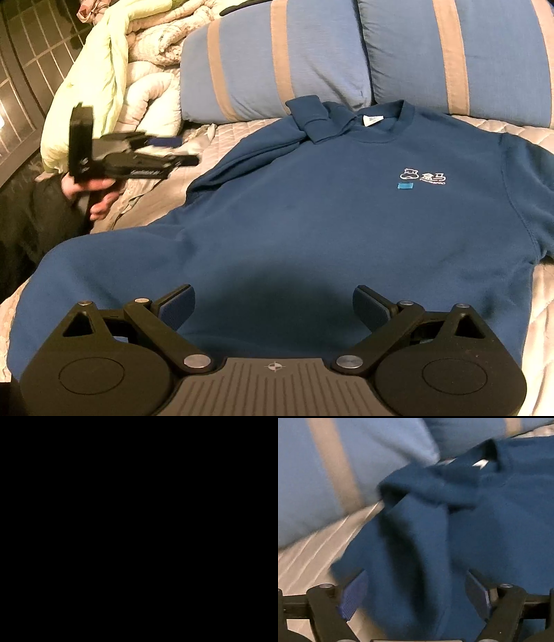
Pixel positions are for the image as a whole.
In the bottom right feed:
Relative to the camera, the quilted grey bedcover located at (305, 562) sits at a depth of 39.3 cm.
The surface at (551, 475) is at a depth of 35.2 cm.
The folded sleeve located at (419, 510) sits 31.3 cm from the camera.
